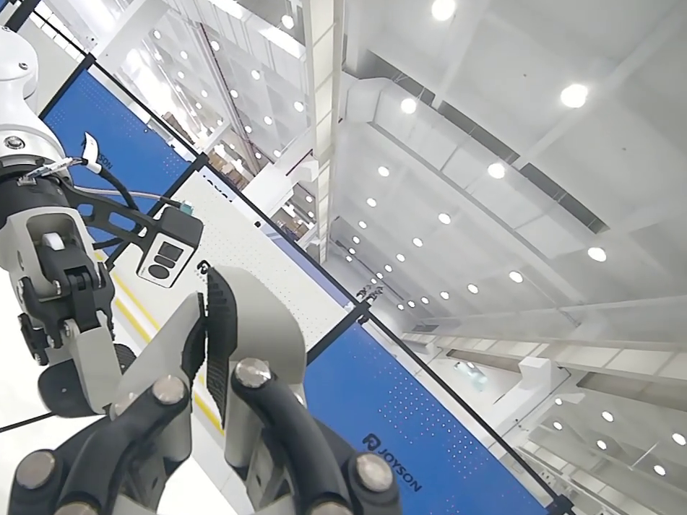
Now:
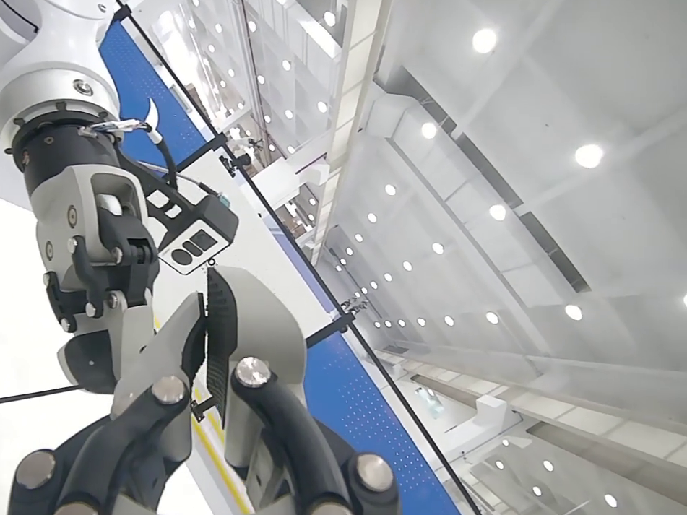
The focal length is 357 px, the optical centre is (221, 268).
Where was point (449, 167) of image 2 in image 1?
[438, 138]
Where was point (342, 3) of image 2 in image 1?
[297, 4]
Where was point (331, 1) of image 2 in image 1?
[286, 4]
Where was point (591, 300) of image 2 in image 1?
[612, 239]
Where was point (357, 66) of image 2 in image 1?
[323, 60]
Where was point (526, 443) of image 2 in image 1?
[580, 397]
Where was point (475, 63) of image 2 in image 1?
[439, 31]
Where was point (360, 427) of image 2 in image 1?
[400, 414]
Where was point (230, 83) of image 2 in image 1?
[206, 103]
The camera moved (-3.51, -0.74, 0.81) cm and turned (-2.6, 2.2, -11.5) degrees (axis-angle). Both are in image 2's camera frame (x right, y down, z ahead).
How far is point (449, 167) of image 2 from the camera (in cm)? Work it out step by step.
Same point in image 1: (438, 138)
Lens distortion: small
Without the rotation = (438, 138) rotated by (2.6, -2.2, 11.5) degrees = (445, 167)
Shift in x = 445 - 449 = -4 px, too small to triangulate
Depth by eye ≈ 460.8 cm
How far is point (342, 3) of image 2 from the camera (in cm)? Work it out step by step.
Same point in image 1: (297, 4)
Lens distortion: too large to triangulate
Depth by eye ≈ 413.8 cm
